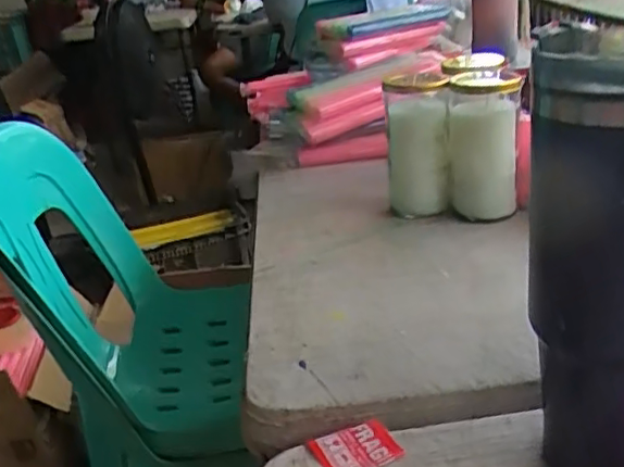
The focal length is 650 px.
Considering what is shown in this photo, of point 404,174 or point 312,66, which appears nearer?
point 404,174

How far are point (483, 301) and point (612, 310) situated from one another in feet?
0.79

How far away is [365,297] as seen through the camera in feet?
1.84

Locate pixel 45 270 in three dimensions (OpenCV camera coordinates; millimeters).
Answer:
(-365, 51, 894)

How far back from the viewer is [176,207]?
7.644 ft

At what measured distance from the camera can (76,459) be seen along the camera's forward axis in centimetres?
128.5

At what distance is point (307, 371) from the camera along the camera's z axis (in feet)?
1.54

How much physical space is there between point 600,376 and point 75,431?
46.53 inches

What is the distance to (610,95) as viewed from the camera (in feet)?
0.88

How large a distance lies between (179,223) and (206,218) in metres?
0.12

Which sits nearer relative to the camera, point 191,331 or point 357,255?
point 357,255

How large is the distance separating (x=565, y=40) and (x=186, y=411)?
0.73m

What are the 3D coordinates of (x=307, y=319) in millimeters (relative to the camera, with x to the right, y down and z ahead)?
(-4, 70, 528)

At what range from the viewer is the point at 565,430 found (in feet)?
1.21

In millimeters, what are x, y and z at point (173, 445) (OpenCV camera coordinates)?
(-180, 275, 846)

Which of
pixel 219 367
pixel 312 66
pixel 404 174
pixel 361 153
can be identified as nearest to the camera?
pixel 404 174

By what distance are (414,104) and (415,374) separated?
0.32m

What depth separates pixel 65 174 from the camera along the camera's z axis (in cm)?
98.0

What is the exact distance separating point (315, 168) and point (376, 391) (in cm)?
48.4

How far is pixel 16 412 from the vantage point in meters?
1.17

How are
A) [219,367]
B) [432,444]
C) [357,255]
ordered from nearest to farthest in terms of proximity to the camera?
[432,444] → [357,255] → [219,367]

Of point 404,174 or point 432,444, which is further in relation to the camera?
point 404,174

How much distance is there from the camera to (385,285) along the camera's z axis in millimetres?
578
